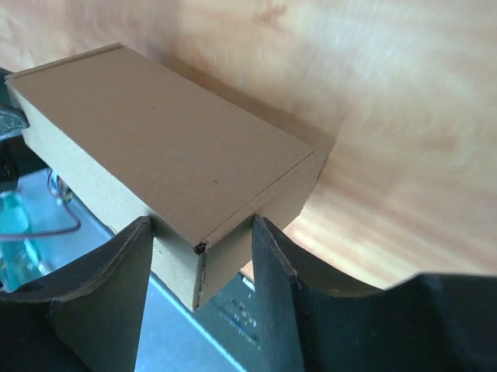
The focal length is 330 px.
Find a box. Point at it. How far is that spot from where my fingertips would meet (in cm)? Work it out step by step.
Where the fingertips would meet: pixel (185, 224), depth ~ 14.9 cm
Box: pixel (158, 151), depth ~ 16.8 cm
Ahead = object depth - fingertip depth = 16.8 - 14.9 = 1.9 cm
Right of the fingertips ~ -1.5 cm
Down from the fingertips ~ -3.4 cm
Straight-line distance = sqrt(ahead**2 + right**2 + down**2) = sqrt(1.9**2 + (-1.5)**2 + (-3.4)**2) = 4.2 cm
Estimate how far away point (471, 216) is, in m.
0.15
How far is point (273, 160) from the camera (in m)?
0.17
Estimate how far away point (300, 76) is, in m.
0.19
